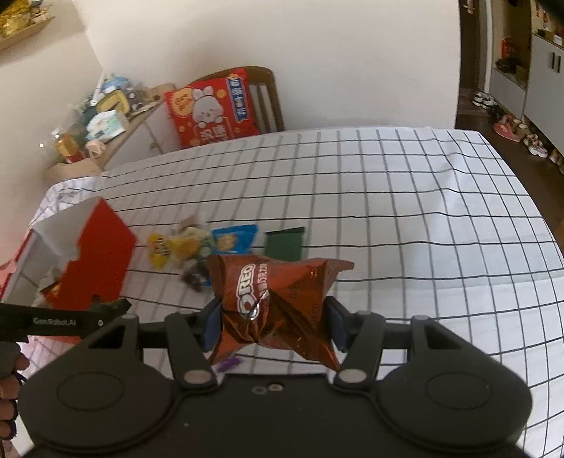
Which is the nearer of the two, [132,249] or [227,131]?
[132,249]

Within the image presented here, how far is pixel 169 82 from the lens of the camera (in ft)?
3.18

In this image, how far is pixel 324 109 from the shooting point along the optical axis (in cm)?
102.2

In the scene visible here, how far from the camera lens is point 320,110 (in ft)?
3.38

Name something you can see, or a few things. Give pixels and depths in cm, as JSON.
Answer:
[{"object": "cluttered side shelf", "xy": [106, 109], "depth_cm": 78.5}, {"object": "brown Oreo packet", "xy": [271, 303], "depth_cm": 12.5}, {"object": "red rabbit cushion", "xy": [212, 106], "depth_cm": 91.3}]

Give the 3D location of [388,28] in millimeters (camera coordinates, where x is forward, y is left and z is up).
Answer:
(681, -423, 804)

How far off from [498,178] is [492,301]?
9.12 inches

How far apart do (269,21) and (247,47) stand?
0.14m

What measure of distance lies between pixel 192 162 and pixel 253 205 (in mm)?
220

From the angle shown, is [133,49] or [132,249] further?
[133,49]

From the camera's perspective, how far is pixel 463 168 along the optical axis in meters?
0.34

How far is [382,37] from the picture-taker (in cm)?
71.8

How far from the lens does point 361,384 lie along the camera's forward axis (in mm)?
52

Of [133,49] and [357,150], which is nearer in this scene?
[357,150]

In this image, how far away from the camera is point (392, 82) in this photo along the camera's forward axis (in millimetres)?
867

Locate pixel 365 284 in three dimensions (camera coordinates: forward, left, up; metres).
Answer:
(0.270, -0.095, -0.048)

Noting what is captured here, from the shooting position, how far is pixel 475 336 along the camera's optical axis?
19.7 centimetres

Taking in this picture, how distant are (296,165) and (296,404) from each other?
0.41m
